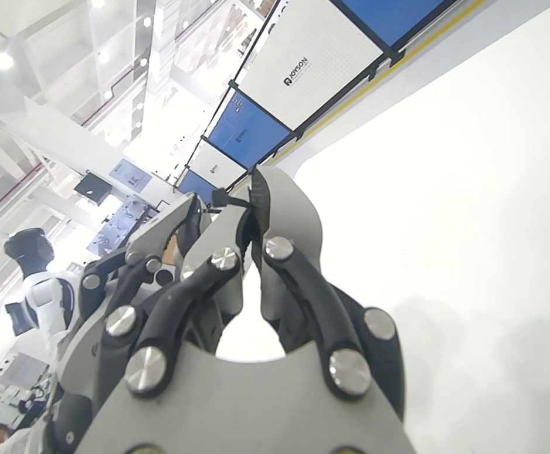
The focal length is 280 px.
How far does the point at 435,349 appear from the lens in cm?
23.0

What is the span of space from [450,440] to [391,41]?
2530 mm

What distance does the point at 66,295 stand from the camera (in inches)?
51.92

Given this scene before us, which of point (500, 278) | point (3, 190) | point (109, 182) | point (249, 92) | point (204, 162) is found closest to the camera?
point (500, 278)

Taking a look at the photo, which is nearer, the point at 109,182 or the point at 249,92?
the point at 249,92

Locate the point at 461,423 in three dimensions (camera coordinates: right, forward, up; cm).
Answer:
(11.8, 19.7, -12.2)

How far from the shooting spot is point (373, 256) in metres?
0.332

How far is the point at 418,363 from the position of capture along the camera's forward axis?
0.235 meters

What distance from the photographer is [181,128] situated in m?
7.264

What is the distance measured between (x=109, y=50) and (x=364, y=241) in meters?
8.550

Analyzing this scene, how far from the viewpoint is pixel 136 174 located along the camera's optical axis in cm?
495.9

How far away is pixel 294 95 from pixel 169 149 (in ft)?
18.563

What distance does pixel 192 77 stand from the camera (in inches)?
278.95

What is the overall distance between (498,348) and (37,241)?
1.844 meters

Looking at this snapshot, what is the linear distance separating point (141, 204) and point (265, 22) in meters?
3.717

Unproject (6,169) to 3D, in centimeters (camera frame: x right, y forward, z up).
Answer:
(-684.5, 603.4, 146.6)

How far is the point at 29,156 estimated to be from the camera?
645.6cm

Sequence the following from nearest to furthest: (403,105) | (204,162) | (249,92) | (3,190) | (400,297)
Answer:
(400,297), (403,105), (249,92), (204,162), (3,190)

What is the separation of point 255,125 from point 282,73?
2.638 feet

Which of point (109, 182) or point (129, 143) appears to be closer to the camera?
point (109, 182)

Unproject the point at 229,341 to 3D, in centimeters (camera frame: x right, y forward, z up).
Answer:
(-8.4, 51.8, -20.5)

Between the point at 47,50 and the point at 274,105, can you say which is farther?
the point at 47,50

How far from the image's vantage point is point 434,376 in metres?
0.222
